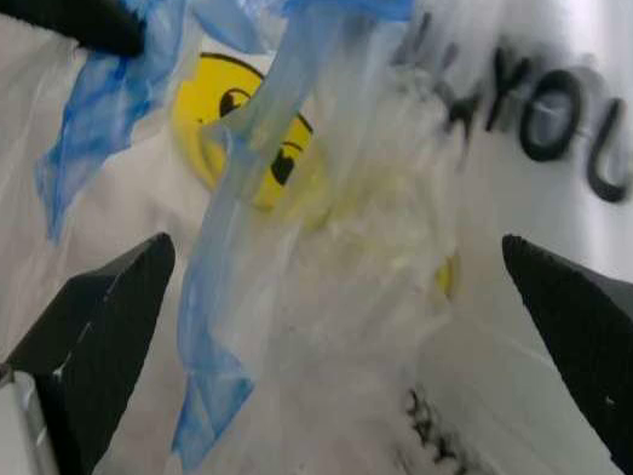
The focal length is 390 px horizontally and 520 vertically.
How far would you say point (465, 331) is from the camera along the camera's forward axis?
0.208 meters

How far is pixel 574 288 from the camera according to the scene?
9.3 centimetres

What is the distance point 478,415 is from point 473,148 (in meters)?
0.101

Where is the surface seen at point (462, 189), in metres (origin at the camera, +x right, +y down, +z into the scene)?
(0.076, -0.019, 0.208)

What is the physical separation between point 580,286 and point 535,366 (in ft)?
0.344

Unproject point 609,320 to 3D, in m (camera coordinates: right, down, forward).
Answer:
(0.061, 0.013, 0.084)

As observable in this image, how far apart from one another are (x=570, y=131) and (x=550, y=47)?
2.9 cm

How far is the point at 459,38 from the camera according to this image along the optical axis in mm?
205

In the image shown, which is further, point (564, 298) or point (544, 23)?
point (544, 23)

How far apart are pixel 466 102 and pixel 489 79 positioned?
13mm

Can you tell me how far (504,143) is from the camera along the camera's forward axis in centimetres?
18.9

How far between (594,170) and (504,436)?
0.100 m

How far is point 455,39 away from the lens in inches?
8.11

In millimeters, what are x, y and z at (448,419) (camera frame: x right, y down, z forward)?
(71, 74, 215)

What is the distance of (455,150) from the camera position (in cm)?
20.8

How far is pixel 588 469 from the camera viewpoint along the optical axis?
17.2cm

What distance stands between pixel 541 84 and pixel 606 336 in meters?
0.117

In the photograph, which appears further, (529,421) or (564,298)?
(529,421)

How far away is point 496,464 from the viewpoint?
19.7 cm

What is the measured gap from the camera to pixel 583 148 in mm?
163
